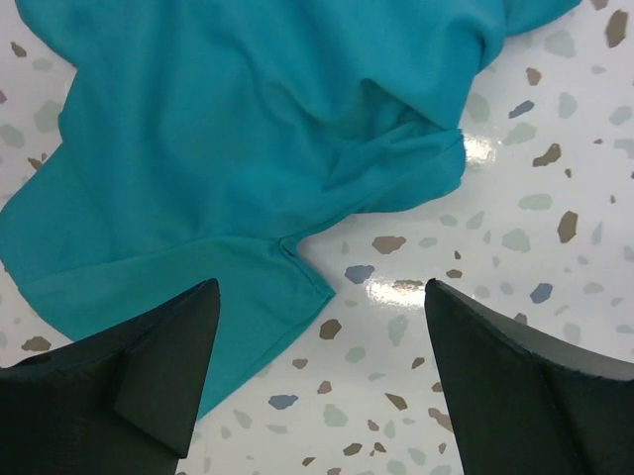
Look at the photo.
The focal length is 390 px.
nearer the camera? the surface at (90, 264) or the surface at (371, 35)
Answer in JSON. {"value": "surface at (371, 35)"}
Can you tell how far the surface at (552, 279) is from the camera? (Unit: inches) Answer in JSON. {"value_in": 9.9}
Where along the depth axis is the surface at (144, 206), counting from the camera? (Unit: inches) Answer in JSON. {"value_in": 8.4}
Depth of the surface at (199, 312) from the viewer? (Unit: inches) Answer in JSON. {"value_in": 5.0}
